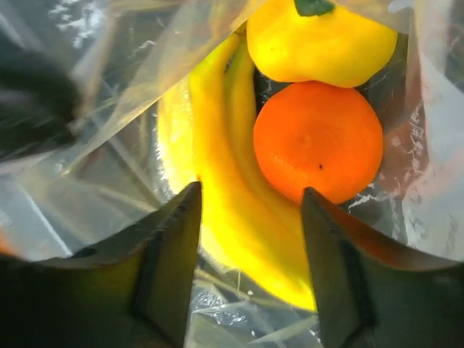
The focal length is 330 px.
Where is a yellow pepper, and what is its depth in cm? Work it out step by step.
Position in the image: (304, 38)
Opposite edges: (253, 15), (373, 74)
Size in pixels = √((373 − 253)² + (74 − 15)²) = 134 px
Actual size ≈ 6.6 cm
Distance = focal length × actual size / size in pixels = 330 × 6.6 / 134 = 16.3 cm
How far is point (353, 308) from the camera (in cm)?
7.0
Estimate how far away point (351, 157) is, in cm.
15.9
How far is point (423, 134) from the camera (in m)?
0.212
